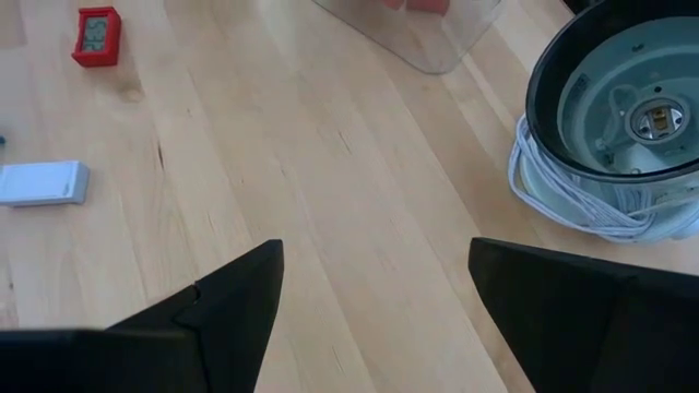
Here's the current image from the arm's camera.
Still short of the white block after the jaws advance 40 cm straight ahead? Answer: No.
can u tell if the white block is left or right of gripper Answer: Left.
